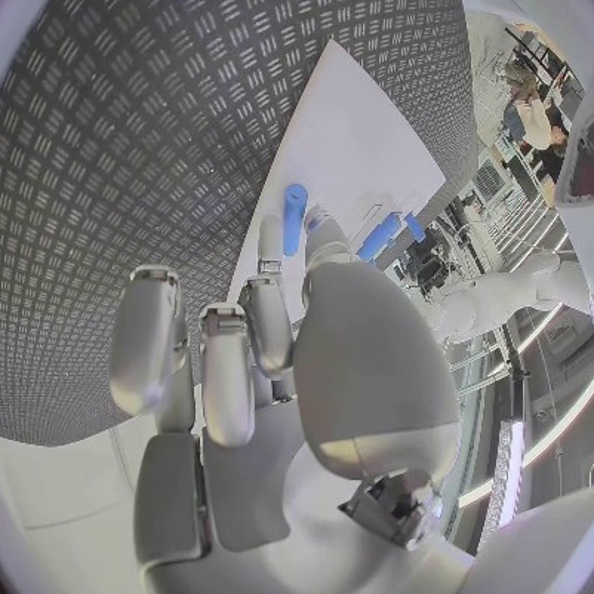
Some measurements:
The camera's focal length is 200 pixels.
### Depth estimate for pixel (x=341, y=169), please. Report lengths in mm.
Pixel (x=341, y=169) sits about 130mm away.

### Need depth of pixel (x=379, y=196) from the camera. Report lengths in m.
Its depth is about 0.192m.

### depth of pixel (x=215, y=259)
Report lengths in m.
That's 0.139m.

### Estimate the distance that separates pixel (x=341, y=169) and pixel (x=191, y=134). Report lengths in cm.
About 10.2cm apart.

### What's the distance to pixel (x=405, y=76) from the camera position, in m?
Depth: 0.086m.

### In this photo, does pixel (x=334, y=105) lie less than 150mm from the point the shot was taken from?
yes

